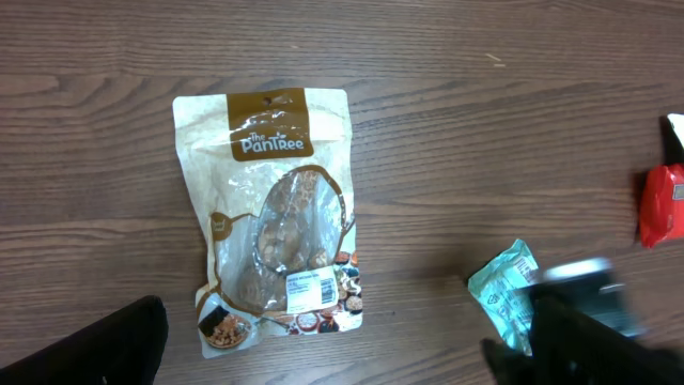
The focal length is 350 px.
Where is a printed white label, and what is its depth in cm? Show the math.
Position in the image: (312, 285)
Edge pixels: (287, 295), (336, 285)
Span in pixels = √((336 - 287)² + (295 - 285)²) = 50 px
Actual span ≈ 4.6 cm
Depth = focal length · actual span / span in pixels = 350 · 4.6 / 50 = 32.2 cm
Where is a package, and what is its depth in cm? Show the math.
Position in the image: (264, 140)
Edge pixels: (260, 92), (280, 334)
Span in pixels = √((280 - 260)² + (334 - 92)²) = 243 px
Actual span ≈ 21.7 cm
Depth = focal length · actual span / span in pixels = 350 · 21.7 / 243 = 31.3 cm
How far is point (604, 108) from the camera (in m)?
0.399
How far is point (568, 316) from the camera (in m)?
0.079
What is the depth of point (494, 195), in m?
0.375
